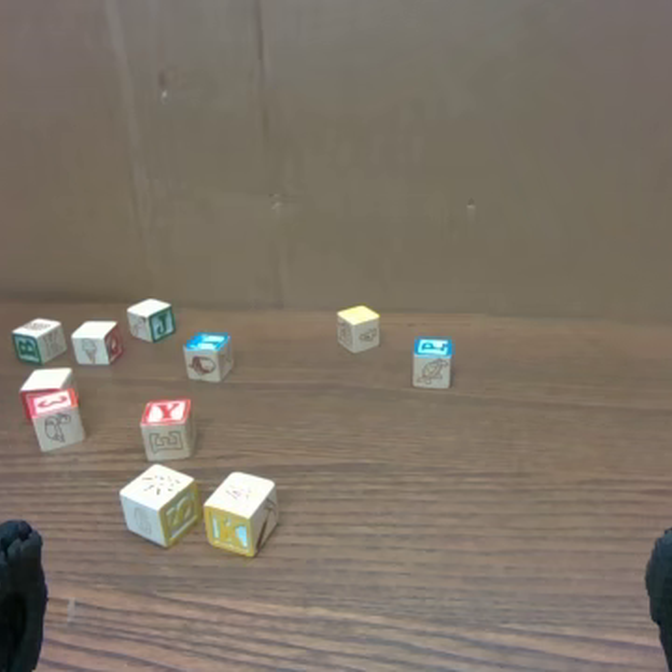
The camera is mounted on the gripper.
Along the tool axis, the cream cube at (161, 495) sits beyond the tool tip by 19.5 cm.
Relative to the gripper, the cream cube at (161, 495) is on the left.
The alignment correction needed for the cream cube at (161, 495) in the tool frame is 11.2 cm left and 15.0 cm down.
